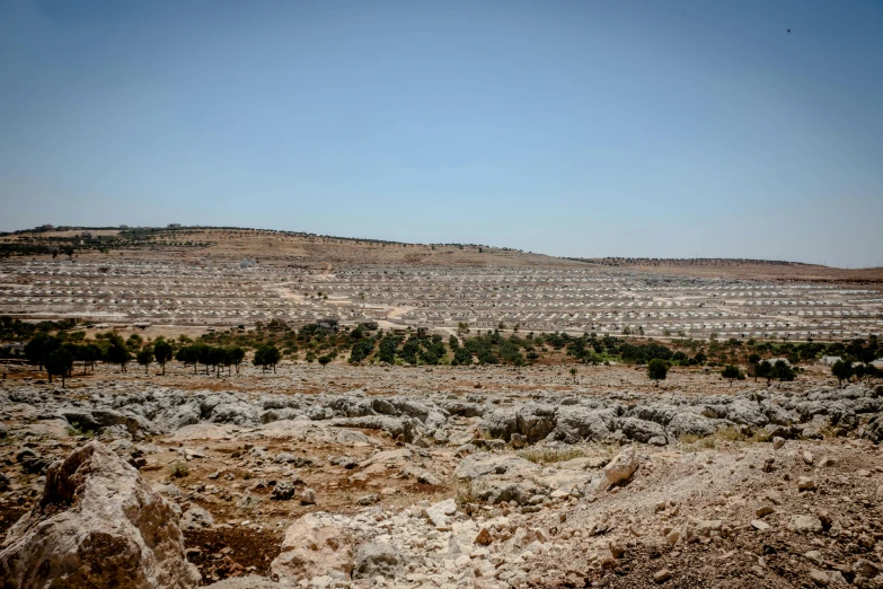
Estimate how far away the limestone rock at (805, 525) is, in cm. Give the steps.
Edges: (791, 524), (822, 525)
Real size ≈ 33.5 cm
Apparent size = √((822 - 791)² + (525 - 524)²) = 31 px
Focal length ≈ 470 px
Distance from the camera = focal length × real size / apparent size = 470 × 33.5 / 31 = 507.9 cm
